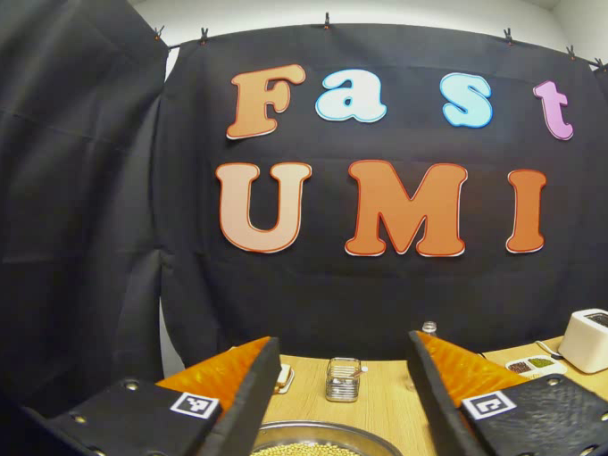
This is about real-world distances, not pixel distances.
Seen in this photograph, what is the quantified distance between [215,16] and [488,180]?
141.6cm

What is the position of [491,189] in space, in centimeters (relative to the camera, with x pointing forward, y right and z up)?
(70.5, 55.9, 11.8)

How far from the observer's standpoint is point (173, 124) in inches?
35.58

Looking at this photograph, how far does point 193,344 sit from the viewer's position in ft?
2.900

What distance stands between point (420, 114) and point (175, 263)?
0.961m

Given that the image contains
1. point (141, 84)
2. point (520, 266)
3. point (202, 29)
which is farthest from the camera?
point (202, 29)

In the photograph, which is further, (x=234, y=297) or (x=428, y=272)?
(x=234, y=297)

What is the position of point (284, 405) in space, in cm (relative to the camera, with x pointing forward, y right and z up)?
(51.8, -6.0, -45.7)

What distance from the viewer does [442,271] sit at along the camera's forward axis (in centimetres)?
75.9

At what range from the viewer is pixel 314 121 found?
2.600 feet

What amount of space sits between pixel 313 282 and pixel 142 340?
61.3cm

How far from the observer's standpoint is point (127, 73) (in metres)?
0.737

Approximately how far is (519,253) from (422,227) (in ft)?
1.155

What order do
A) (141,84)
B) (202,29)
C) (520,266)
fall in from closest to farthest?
(520,266) < (141,84) < (202,29)

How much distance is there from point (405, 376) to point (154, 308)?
785 mm

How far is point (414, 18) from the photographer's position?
0.747 metres

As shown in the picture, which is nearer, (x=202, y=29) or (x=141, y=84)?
(x=141, y=84)

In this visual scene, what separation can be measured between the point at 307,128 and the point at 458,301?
765mm

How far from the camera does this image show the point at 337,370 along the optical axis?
579 mm

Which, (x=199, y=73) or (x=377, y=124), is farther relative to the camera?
(x=199, y=73)

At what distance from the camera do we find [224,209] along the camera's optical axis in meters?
0.863

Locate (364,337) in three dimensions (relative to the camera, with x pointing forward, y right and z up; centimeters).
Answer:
(82.5, 18.0, -40.2)

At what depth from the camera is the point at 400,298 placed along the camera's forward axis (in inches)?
31.20
